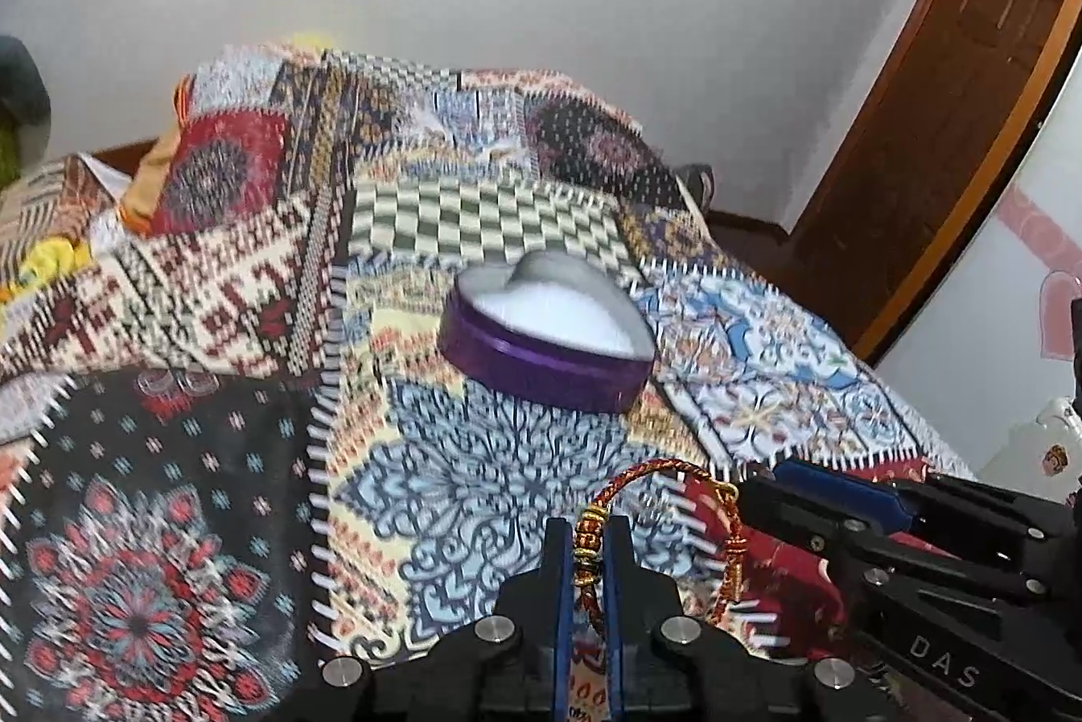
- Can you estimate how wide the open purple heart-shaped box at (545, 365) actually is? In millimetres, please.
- 98mm
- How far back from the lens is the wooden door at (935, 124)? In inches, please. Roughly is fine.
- 52in
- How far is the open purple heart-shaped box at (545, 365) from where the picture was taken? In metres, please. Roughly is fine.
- 0.21m
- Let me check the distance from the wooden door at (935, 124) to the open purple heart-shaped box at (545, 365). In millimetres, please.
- 2052mm
